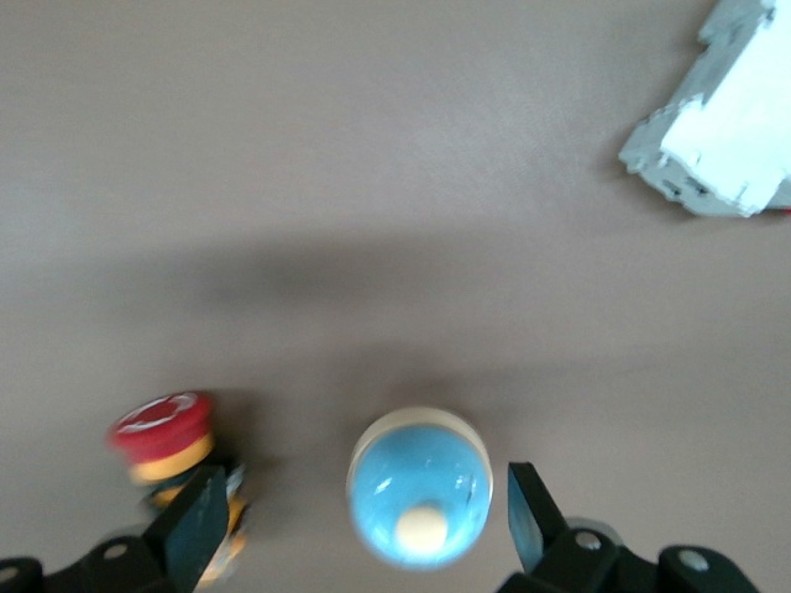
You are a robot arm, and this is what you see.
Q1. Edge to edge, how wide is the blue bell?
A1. 61mm

